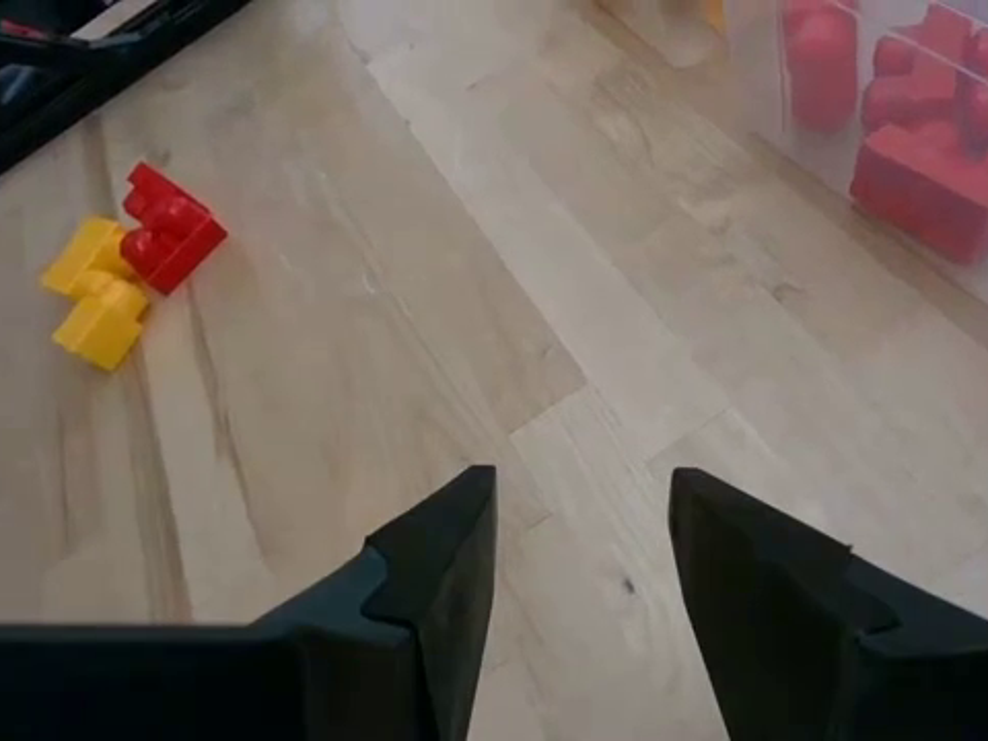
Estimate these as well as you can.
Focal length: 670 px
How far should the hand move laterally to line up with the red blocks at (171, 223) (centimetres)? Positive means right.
-25.5
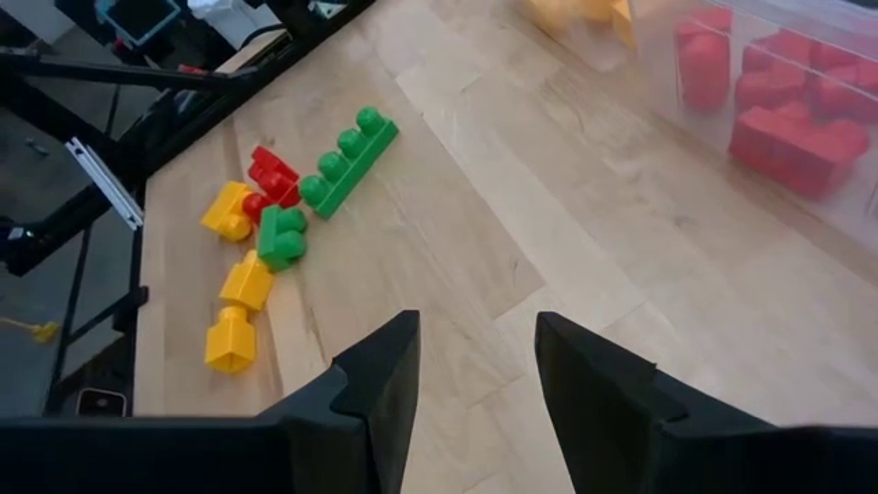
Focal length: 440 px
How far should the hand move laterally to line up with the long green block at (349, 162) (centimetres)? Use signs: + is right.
-10.8
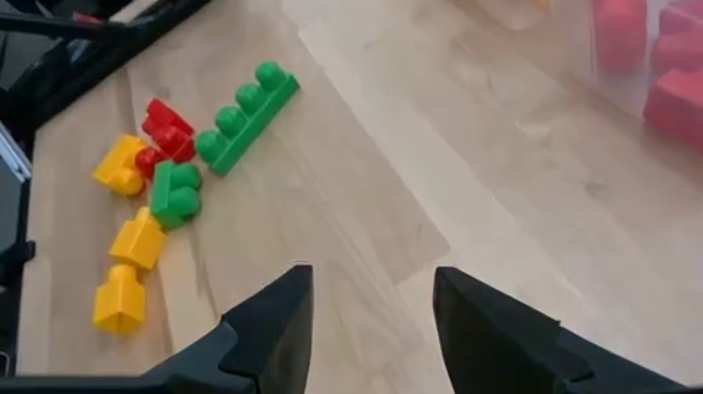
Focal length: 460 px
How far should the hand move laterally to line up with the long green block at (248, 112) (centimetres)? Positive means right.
-9.8
